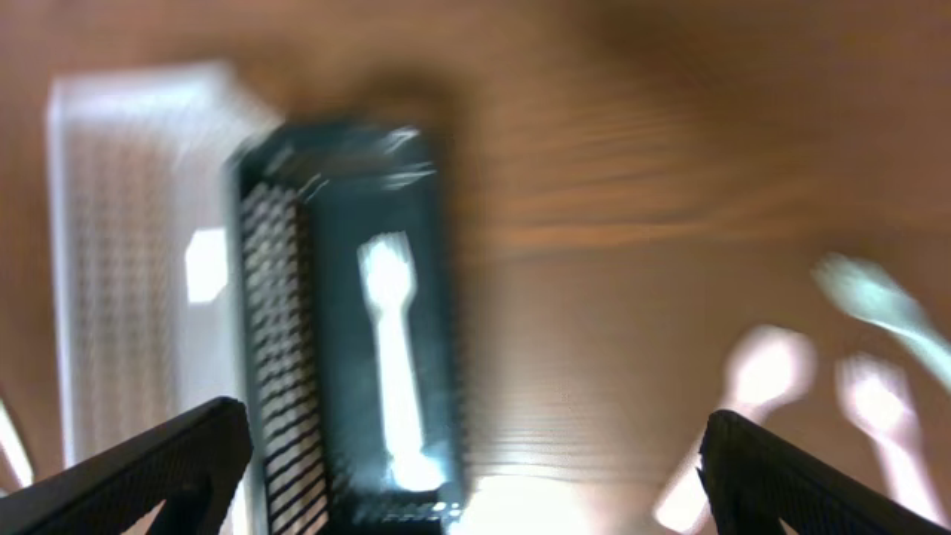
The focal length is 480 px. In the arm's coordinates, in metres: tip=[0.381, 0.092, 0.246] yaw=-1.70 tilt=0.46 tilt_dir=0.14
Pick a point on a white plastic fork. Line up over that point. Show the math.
White plastic fork: pixel (388, 272)
Going straight down, the gripper lands at: (520, 318)
Offset right in the picture ~ -0.097 m
Offset up in the picture ~ 0.033 m
Picture right, in the arm's axes = (cos(yaw), sin(yaw)) = (cos(-1.70), sin(-1.70)) = (-0.129, -0.992)
Picture up, in the arm's axes = (-sin(yaw), cos(yaw)) = (0.992, -0.129)
Move = offset right * picture right + offset up * picture up = -0.097 * (-0.129, -0.992) + 0.033 * (0.992, -0.129) = (0.045, 0.092) m
Goal = tip + move = (0.381, 0.092) + (0.045, 0.092) = (0.426, 0.184) m
Length of the move = sqrt(0.045**2 + 0.092**2) = 0.102 m
Lined up before the move (within 0.02 m)? 0.102 >= 0.02, so no
